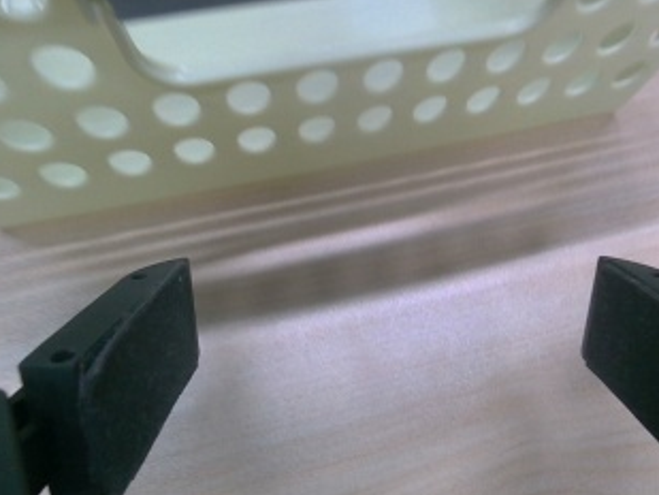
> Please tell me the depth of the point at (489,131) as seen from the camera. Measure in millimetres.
About 136 millimetres
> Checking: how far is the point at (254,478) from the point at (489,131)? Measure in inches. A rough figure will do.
About 4 inches
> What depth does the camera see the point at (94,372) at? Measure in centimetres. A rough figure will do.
About 6 centimetres
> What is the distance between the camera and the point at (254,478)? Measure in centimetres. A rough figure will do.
About 11 centimetres
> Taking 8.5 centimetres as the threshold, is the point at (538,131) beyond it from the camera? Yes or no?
Yes
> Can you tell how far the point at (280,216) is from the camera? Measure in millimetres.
About 132 millimetres
